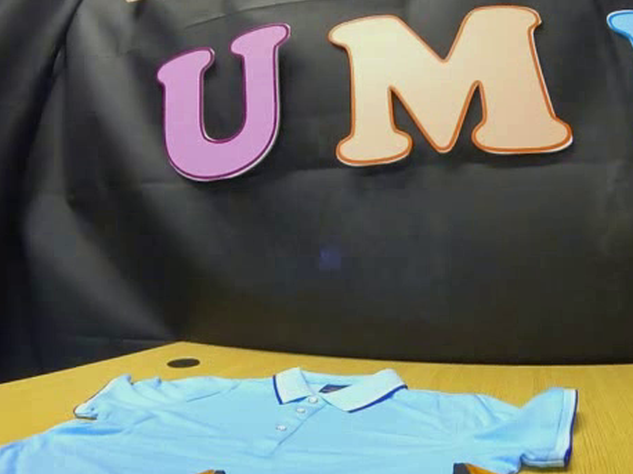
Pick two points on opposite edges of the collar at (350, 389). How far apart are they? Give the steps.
True size ≈ 14.5 cm
Endpoints: (274, 387), (394, 391)
Size in the image = sqrt((394 - 274)^2 + (391 - 387)^2) = 120 px
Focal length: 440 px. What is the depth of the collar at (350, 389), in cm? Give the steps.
Distance from the camera = focal length * true size / size in the image = 440 * 14.5 / 120 = 53.2 cm
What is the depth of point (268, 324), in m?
0.76
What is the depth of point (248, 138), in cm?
69.1
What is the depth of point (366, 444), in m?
0.36
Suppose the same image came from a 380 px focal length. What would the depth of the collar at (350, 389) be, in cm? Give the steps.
Distance from the camera = focal length * true size / size in the image = 380 * 14.5 / 120 = 45.9 cm
